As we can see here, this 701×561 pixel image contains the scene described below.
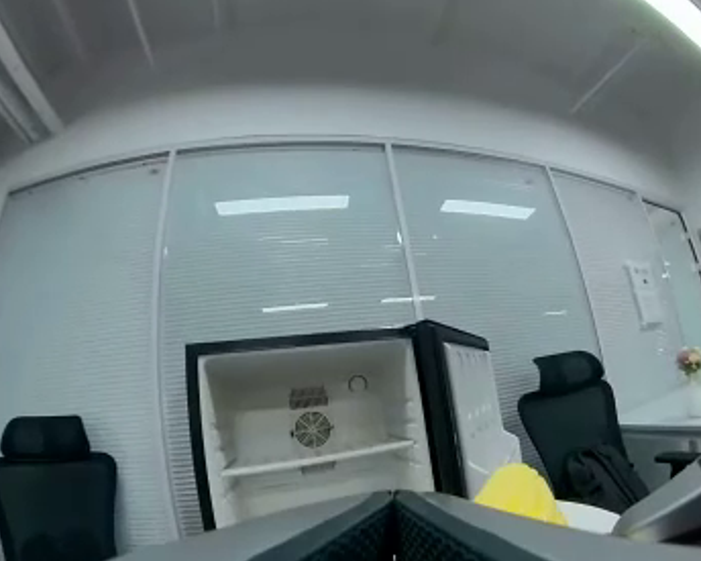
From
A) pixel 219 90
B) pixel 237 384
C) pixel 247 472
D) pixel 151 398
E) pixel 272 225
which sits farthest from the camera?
pixel 219 90

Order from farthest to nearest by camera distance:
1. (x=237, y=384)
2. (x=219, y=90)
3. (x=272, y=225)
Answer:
(x=219, y=90) → (x=272, y=225) → (x=237, y=384)

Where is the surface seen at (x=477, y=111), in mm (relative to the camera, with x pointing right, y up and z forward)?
(809, 1170, 1900)

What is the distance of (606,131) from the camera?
87.40 inches

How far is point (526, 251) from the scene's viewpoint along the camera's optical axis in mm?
1498

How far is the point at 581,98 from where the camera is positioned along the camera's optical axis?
2306 mm

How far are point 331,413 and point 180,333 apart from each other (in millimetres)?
777

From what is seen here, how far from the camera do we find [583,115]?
7.282ft

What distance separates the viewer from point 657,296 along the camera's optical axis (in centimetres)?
159.3

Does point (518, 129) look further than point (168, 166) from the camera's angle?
Yes

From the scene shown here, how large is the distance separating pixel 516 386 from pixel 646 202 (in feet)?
7.650

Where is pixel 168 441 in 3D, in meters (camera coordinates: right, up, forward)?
(-0.691, -0.555, 0.962)

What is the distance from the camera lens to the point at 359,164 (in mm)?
1558

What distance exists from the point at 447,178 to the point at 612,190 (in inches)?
59.58

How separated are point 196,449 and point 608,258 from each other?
2.283 meters

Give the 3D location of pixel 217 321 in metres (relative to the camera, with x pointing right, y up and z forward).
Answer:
(-0.520, -0.144, 1.162)

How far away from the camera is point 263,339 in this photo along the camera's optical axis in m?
0.504

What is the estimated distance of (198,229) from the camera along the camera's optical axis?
1.308 metres

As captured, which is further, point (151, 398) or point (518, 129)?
point (518, 129)

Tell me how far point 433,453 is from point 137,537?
119.6 centimetres

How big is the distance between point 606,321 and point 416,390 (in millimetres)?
1625

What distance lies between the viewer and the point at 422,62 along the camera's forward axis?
6.633 ft
